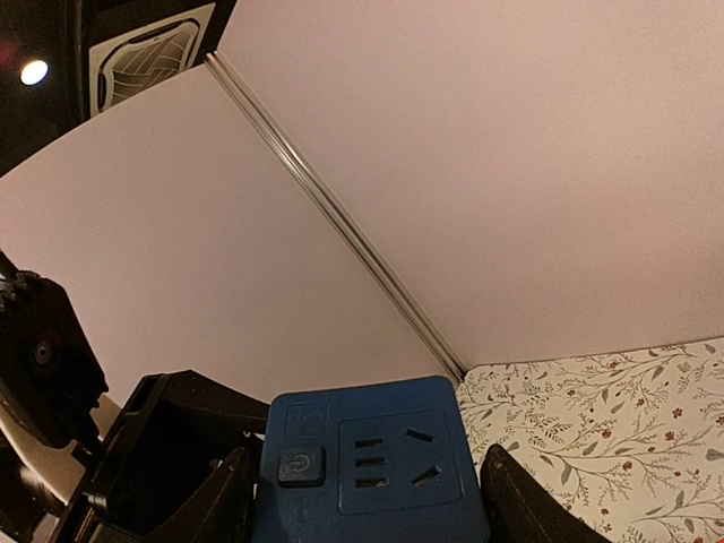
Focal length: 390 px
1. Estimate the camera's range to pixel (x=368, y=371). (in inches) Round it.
31 inches
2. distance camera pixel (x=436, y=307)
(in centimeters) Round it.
83 centimeters
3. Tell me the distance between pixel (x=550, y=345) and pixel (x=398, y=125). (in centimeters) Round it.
50 centimeters
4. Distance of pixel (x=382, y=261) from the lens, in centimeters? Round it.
84 centimeters
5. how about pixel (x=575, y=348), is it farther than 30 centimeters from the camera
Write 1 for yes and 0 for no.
1
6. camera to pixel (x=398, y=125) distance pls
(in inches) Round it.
23 inches
